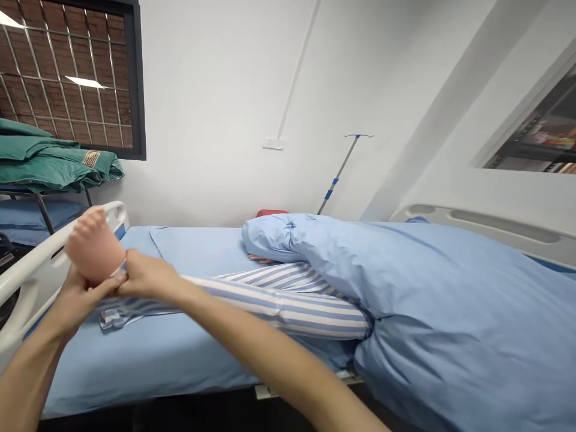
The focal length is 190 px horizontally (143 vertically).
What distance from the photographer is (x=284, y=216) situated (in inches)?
38.10

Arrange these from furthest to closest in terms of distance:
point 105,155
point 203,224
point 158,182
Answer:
point 203,224 > point 158,182 > point 105,155

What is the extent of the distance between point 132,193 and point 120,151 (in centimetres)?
43.0

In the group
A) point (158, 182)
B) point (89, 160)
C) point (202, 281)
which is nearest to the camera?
point (202, 281)

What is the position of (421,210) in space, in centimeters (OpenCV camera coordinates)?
(91.8, -5.8, 180.8)

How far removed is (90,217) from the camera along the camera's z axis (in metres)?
0.163

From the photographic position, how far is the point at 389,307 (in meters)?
0.539

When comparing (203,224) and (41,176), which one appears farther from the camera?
(203,224)

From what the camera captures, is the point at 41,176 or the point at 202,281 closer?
the point at 202,281

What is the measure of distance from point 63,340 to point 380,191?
6.365ft

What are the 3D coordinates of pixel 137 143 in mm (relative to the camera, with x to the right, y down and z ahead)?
(-1033, -693, 1050)

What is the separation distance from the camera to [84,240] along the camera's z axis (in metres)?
0.159

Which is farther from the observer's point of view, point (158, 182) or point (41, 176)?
point (158, 182)

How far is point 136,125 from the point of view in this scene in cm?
100.7

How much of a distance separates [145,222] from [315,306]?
5.306 ft

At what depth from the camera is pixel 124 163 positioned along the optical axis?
111.7 centimetres

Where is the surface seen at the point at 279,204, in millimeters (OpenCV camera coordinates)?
(-81, -130, 1722)

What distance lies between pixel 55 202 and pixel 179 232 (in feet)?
3.699

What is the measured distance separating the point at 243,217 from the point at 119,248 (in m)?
1.470

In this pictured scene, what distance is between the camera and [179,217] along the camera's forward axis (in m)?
1.494

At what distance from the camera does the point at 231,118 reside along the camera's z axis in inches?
50.67

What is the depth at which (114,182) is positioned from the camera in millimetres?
1117

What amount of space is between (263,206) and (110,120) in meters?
1.968
